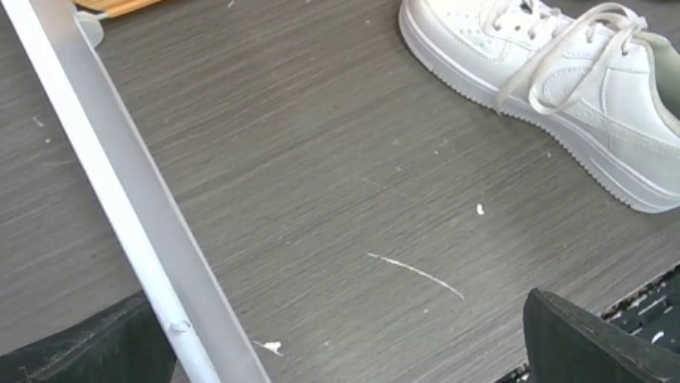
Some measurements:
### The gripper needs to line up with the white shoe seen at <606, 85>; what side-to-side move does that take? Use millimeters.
Right: 169 millimeters.

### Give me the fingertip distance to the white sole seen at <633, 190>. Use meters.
0.373 meters.

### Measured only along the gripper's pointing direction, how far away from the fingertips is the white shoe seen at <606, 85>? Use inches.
9.7 inches.

